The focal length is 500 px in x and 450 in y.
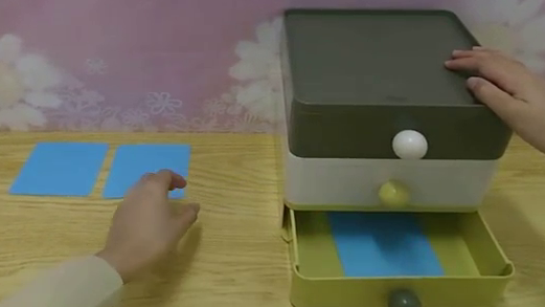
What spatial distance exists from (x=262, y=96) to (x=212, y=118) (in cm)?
8.1

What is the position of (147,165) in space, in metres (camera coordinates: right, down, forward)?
(-0.162, 0.016, 0.657)

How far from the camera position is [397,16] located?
0.584 m

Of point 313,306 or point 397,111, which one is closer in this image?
point 397,111

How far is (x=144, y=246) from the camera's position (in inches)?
17.47

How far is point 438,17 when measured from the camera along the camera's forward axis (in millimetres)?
583

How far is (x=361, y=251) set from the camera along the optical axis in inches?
22.03

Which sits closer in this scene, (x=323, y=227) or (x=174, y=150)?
(x=323, y=227)

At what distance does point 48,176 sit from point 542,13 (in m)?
0.635

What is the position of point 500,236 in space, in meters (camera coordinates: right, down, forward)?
(0.251, 0.097, 0.601)

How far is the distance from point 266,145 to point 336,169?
21.2 cm

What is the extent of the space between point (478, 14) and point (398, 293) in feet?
1.164

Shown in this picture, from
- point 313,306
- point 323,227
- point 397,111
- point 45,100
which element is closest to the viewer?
point 397,111

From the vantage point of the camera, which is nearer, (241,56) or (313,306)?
(313,306)

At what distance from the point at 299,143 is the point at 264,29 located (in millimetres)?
194

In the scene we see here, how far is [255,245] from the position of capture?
569 mm

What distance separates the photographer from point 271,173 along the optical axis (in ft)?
2.146

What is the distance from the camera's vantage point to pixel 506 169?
0.676 meters

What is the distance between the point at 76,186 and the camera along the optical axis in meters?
0.617

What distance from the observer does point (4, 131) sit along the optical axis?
27.26 inches

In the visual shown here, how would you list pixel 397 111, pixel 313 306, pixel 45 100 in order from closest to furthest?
pixel 397 111, pixel 313 306, pixel 45 100

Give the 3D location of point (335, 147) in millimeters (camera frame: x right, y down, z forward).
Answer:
(55, -7, 457)

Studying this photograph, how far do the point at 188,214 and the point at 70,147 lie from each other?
0.261 metres
